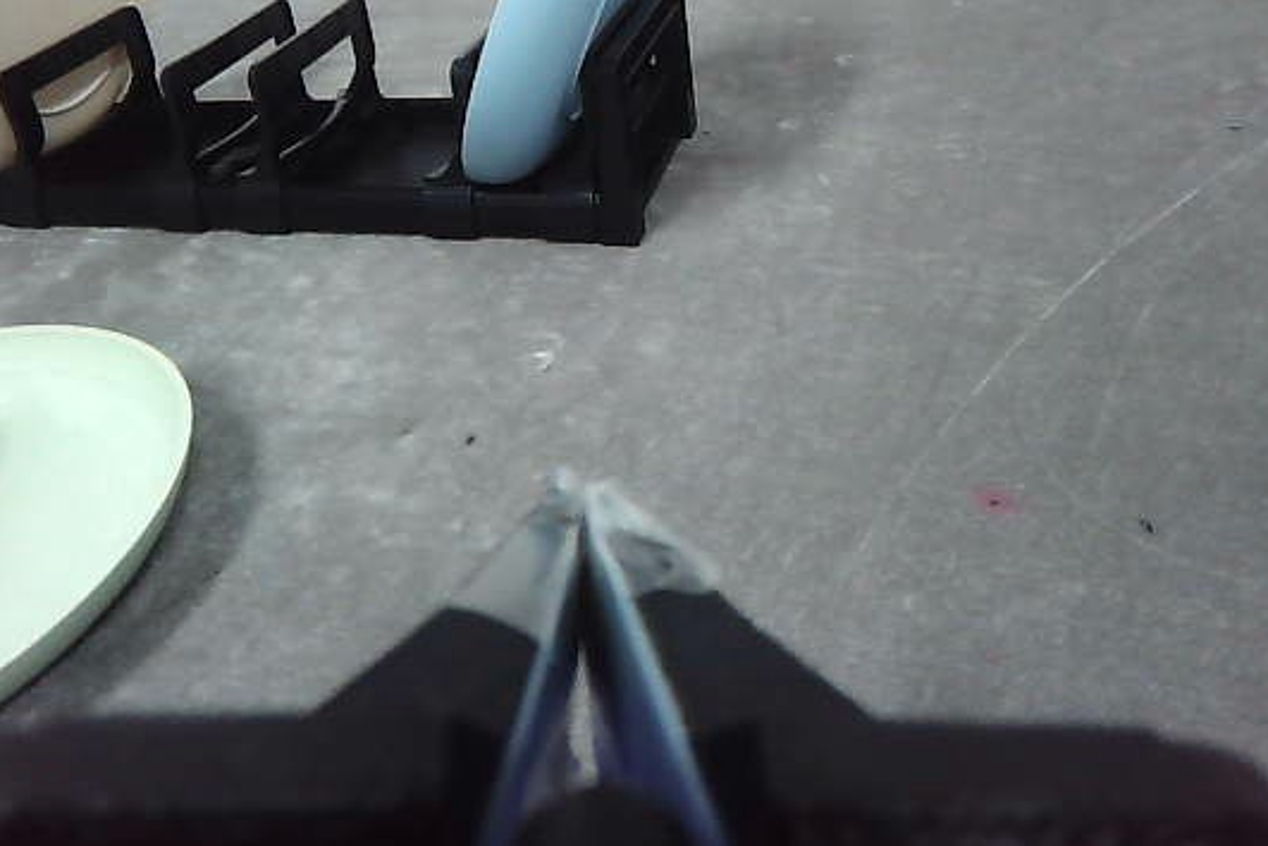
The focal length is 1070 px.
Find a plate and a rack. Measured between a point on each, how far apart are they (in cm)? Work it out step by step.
Plate: pixel (65, 433), depth: about 37.6 cm
Rack: pixel (282, 158), depth: about 48.4 cm
Offset in the image plane: about 11.9 cm
Depth offset = 48.4 - 37.6 = 10.8 cm
Distance = sqrt(offset in the image plane^2 + depth offset^2) = sqrt(11.9^2 + 10.8^2) = 16.1 cm
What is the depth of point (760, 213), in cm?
44.7
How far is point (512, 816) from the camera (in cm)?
8.1
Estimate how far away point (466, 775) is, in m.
0.06
